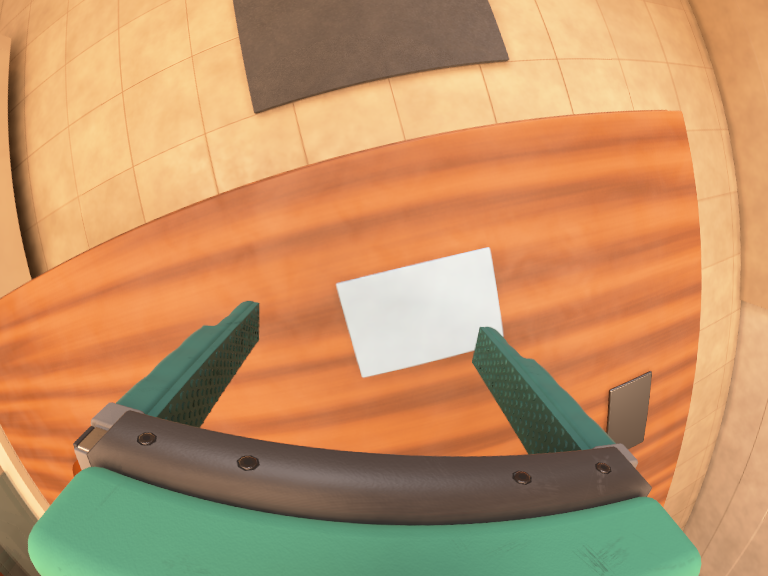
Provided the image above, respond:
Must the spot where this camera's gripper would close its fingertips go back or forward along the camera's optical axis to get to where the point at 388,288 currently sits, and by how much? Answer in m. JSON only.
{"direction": "forward", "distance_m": 0.062}

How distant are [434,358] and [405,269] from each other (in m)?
0.076

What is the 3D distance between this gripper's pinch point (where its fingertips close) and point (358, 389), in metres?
0.101

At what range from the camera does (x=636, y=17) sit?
91.3cm

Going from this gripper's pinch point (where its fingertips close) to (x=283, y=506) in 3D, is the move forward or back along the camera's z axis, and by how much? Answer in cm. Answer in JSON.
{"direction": "back", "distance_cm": 15.2}

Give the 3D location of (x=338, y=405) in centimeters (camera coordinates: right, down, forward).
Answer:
(-3.8, 9.9, 29.1)

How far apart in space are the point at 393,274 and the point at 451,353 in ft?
0.262

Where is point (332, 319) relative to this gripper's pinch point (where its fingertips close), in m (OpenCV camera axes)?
(-0.031, -0.003, 0.068)

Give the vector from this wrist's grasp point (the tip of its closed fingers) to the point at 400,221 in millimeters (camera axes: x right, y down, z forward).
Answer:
(21, -75, 54)

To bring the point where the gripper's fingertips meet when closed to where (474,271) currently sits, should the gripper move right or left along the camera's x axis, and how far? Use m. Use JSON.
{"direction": "right", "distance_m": 0.077}

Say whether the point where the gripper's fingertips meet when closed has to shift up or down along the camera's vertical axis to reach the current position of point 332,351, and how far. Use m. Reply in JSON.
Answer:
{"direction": "down", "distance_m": 0.023}

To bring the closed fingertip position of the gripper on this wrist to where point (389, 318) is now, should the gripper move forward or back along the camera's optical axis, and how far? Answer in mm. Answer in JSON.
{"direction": "forward", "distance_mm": 67}

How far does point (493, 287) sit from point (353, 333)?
11.4 centimetres

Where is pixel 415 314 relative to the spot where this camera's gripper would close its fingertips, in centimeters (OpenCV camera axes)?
(3.3, -0.7, 6.7)

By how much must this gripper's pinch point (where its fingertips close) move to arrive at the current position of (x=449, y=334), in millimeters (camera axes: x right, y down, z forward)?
(60, 10, 72)

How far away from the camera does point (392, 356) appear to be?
28.0cm

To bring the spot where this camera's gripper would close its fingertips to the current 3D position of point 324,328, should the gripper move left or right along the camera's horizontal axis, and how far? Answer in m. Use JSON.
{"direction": "left", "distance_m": 0.037}

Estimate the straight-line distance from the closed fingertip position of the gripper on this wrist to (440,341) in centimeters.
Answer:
9.1

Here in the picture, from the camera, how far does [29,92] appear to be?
0.850 metres

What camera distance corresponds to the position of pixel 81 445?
62 millimetres
